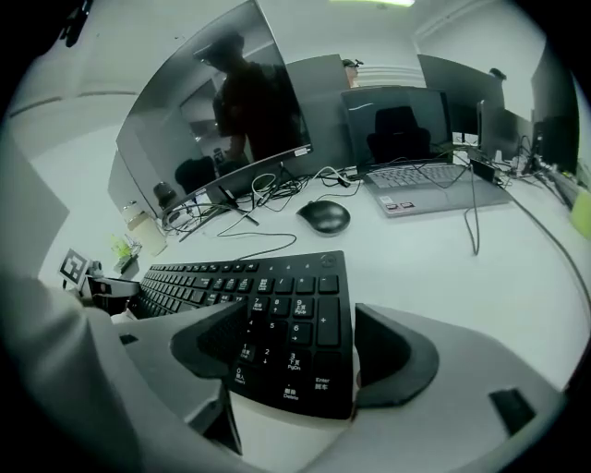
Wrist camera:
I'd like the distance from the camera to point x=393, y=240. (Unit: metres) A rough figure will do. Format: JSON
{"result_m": 0.16}

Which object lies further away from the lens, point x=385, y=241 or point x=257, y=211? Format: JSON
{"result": "point x=257, y=211"}

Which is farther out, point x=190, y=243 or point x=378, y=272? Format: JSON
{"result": "point x=190, y=243"}

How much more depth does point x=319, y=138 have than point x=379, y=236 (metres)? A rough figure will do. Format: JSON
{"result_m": 0.21}

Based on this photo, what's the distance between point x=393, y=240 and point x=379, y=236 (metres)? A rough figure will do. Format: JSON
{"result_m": 0.02}

